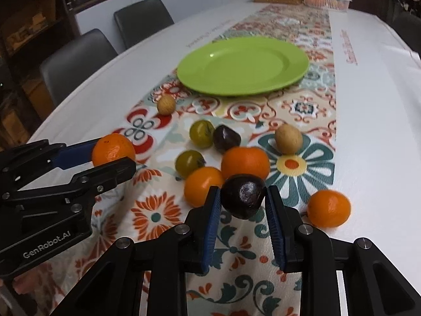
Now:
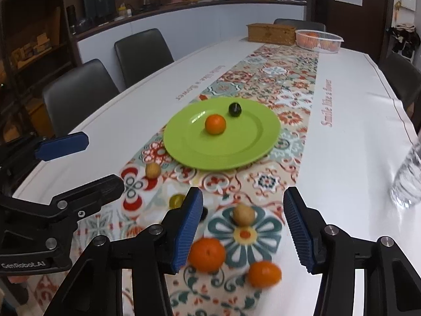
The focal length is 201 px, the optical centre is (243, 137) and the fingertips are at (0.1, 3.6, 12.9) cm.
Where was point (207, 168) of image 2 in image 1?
[233, 93]
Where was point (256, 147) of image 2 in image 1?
[286, 74]
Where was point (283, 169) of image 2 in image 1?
[319, 97]
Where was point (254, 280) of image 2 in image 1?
[317, 219]
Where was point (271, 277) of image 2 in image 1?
[338, 213]
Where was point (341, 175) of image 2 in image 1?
[380, 106]
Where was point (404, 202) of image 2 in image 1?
out of view
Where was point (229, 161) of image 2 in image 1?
[258, 87]
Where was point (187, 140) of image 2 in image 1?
[205, 72]
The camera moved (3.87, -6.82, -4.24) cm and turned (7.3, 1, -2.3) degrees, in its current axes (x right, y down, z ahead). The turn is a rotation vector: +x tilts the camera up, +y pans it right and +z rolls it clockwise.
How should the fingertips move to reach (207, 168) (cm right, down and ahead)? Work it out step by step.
Same point in image 1: (233, 93)
Lens distortion: small
With the camera's turn undone = (233, 93) rotated by (-7.3, -1, 2.3) degrees = (231, 119)
Shift in y = 119 - 168 = -49 px
Pixels from centre = 119 - 137 = -18 px
Depth = (focal length × move down - pixels from centre × move ahead) / shift = (201 × (-6.82) - (-18) × (-4.24)) / (-49) = (-1370.82 - 76.32) / (-49) = -1447.14 / (-49) = 29.5 cm
Right of the camera = (x - centre x) × depth / focal length = (207 - 243) × 29.5 / 201 = -5.3 cm
Down from the camera = (y - centre y) × depth / focal length = (168 - 137) × 29.5 / 201 = 4.5 cm
Offset = (right, down, depth) - fingertips = (-5.3, 4.5, 29.5) - (0.1, 3.6, 12.9) = (-5.4, 0.9, 16.6) cm
Between the fingers? no
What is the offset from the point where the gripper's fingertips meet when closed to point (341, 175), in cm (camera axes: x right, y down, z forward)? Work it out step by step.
Same point in image 1: (380, 106)
Lens distortion: too large to triangulate
Depth ≈ 29.0 cm
Right of the camera ≈ 15.7 cm
Down from the camera ≈ 6.2 cm
Offset = (right, down, depth) - fingertips = (15.7, 6.2, 29.0) - (0.1, 3.6, 12.9) = (15.6, 2.6, 16.1) cm
Between the fingers? no
